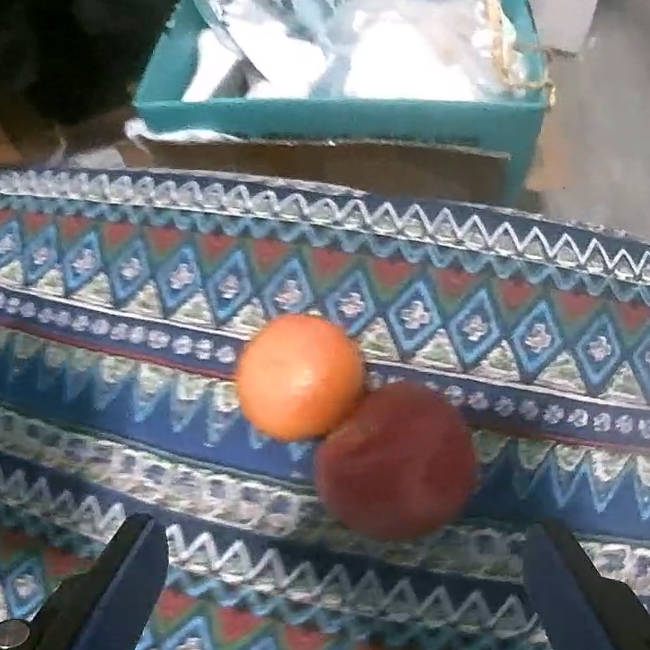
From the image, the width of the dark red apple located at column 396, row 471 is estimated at 7cm.
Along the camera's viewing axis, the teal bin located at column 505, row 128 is 40cm out.
